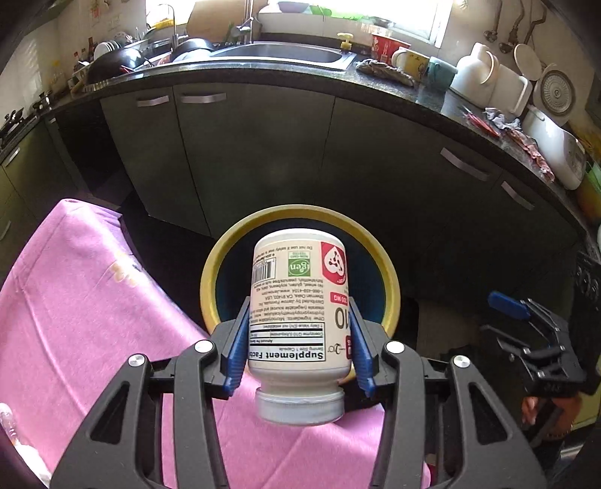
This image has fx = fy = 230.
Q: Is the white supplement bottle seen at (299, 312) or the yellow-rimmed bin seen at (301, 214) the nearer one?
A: The white supplement bottle is closer to the camera.
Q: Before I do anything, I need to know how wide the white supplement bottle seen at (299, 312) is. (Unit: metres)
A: Probably around 0.040 m.
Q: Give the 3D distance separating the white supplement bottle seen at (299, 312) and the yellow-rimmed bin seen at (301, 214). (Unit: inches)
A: Somewhere around 9.7 in.
